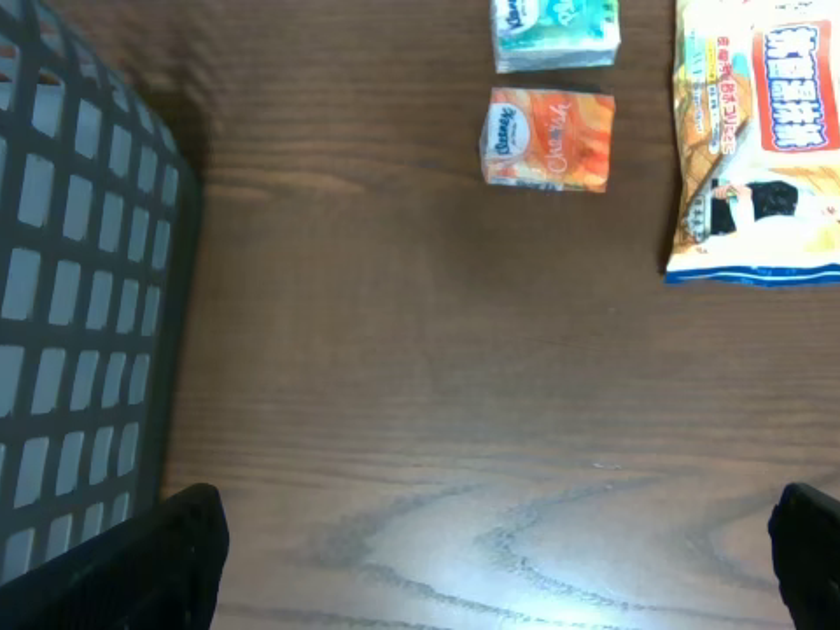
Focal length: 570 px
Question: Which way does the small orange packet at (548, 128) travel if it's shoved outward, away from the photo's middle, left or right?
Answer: Right.

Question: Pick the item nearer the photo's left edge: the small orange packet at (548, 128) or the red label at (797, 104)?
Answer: The small orange packet.

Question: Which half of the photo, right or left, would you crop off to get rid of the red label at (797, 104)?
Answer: Right.

